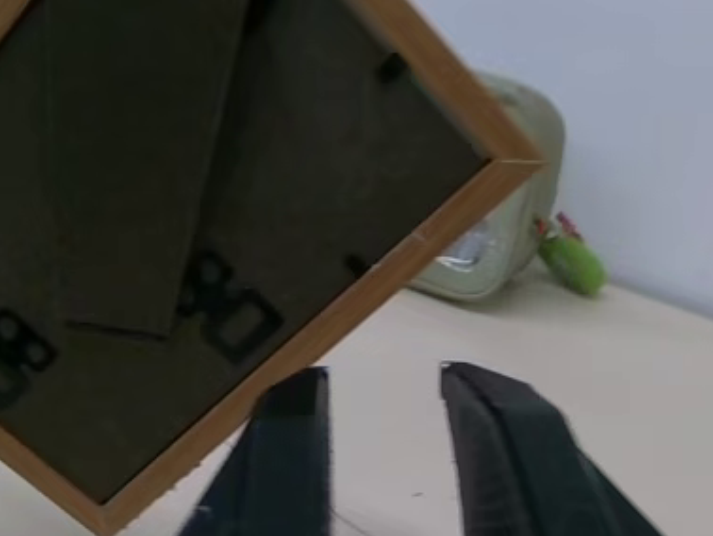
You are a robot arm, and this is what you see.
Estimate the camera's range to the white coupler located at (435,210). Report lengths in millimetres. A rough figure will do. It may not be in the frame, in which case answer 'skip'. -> skip
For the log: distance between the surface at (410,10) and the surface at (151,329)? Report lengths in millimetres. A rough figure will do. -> I get 106 millimetres.
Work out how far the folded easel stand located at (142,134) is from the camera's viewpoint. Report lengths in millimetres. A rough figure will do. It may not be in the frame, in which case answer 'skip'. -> The depth is 188 millimetres.
